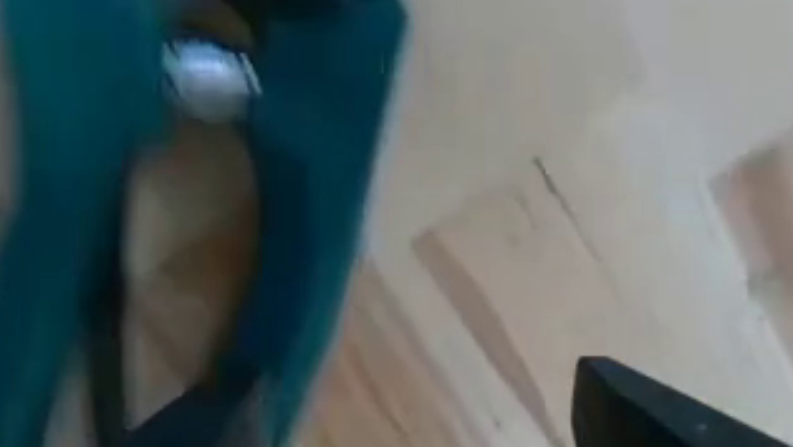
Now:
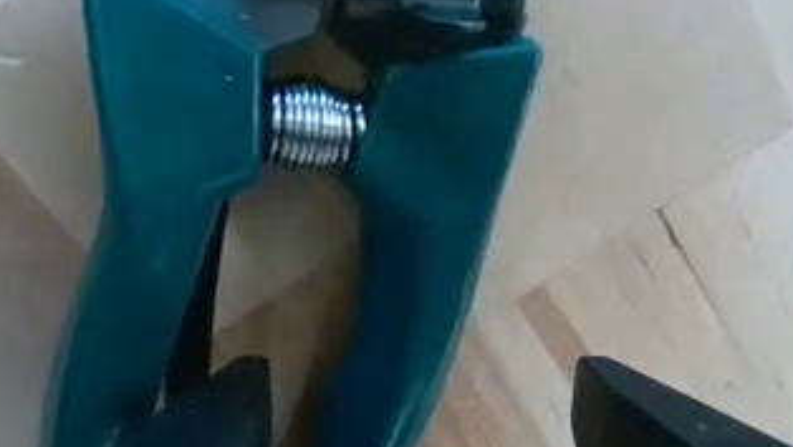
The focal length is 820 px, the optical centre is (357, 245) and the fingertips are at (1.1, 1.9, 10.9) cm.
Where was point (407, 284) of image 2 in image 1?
[300, 224]
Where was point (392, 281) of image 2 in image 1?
[287, 223]
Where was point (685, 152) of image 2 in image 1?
[553, 105]
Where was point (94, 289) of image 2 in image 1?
[12, 243]
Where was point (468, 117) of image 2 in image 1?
[346, 70]
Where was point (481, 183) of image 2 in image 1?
[363, 134]
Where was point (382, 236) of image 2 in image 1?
[276, 185]
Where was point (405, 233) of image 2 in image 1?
[295, 178]
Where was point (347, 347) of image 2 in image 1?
[250, 286]
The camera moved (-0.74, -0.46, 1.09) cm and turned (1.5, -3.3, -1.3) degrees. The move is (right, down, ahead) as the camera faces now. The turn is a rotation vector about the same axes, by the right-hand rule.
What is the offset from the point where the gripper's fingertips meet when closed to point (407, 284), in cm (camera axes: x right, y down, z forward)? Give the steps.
Match in image 1: (300, 224)
Lens distortion: small
Corrected for the turn = (300, 224) rotated by (-1.5, 3.3, 1.3) degrees = (348, 245)
Shift in x = 348 − 407 = -59 px
Pixels from centre = 348 − 357 = -9 px
Depth = (focal length × move right − pixels from centre × move ahead) ÷ shift = (820 × (-0.74) − (-9) × 1.09) ÷ (-59) = (-606.8 − (-9.81)) ÷ (-59) = -596.99 ÷ (-59) = 10.1 cm
Right of the camera = (x − centre x) × depth ÷ focal length = (407 − 357) × 10.1 ÷ 820 = 0.6 cm
Down from the camera = (y − centre y) × depth ÷ focal length = (284 − 245) × 10.1 ÷ 820 = 0.5 cm
From the fingertips = (right, down, depth) − fingertips = (0.6, 0.5, 10.1) − (1.1, 1.9, 10.9) = (-0.5, -1.4, -0.8) cm
Between the fingers? maybe
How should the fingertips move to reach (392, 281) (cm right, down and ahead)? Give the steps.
Match in image 1: (287, 223)
Lens distortion: small
Corrected for the turn = (287, 223) rotated by (-1.5, 3.3, 1.3) degrees = (335, 243)
Shift in x = 335 − 392 = -57 px
Pixels from centre = 335 − 357 = -22 px
Depth = (focal length × move right − pixels from centre × move ahead) ÷ shift = (820 × (-0.74) − (-22) × 1.09) ÷ (-57) = (-606.8 − (-23.98)) ÷ (-57) = -582.82 ÷ (-57) = 10.2 cm
Right of the camera = (x − centre x) × depth ÷ focal length = (392 − 357) × 10.2 ÷ 820 = 0.4 cm
Down from the camera = (y − centre y) × depth ÷ focal length = (281 − 245) × 10.2 ÷ 820 = 0.4 cm
From the fingertips = (right, down, depth) − fingertips = (0.4, 0.4, 10.2) − (1.1, 1.9, 10.9) = (-0.7, -1.5, -0.7) cm
Between the fingers? maybe
